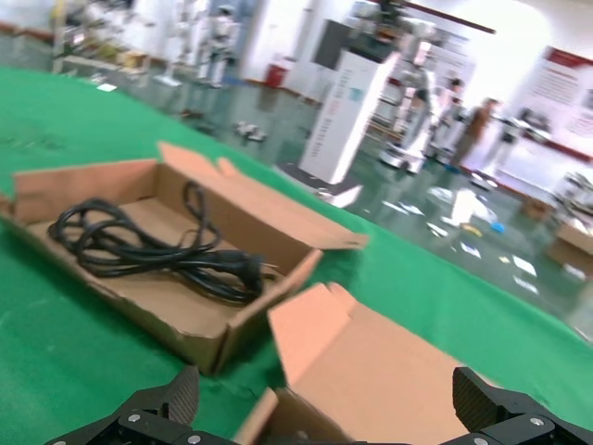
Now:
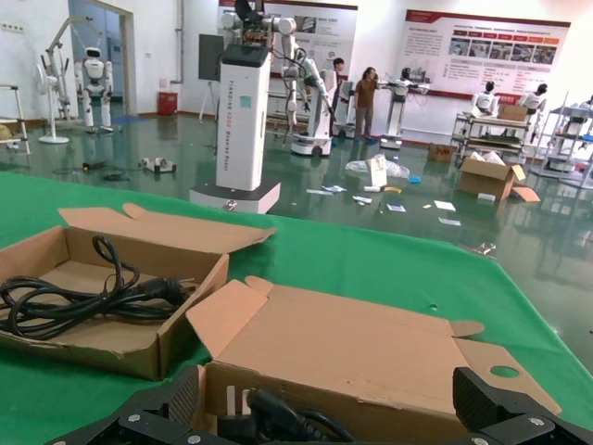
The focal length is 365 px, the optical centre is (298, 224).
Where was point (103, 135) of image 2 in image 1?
[209, 89]
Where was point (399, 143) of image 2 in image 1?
[493, 184]
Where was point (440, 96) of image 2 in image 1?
[555, 149]
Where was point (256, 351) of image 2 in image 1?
[339, 393]
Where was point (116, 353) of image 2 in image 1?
[176, 331]
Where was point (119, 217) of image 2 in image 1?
[211, 169]
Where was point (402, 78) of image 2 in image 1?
[520, 118]
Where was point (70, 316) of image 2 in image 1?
[138, 261]
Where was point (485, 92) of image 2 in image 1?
out of view
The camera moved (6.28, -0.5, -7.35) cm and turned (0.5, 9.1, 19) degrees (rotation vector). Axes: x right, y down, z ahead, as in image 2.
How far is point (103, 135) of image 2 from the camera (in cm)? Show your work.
In image 1: (209, 89)
Lens distortion: small
Without the rotation = (209, 89) rotated by (-0.5, -9.1, -19) degrees = (104, 133)
Disparity in y = 133 - 135 = -2 px, too small to triangulate
Depth: about 531.9 cm
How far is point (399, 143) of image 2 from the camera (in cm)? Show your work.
In image 1: (493, 184)
Lens distortion: small
Without the rotation = (493, 184) rotated by (-0.5, -9.1, -19) degrees = (404, 141)
Disparity in x = 404 - 399 = 5 px, too small to triangulate
Depth: about 648.9 cm
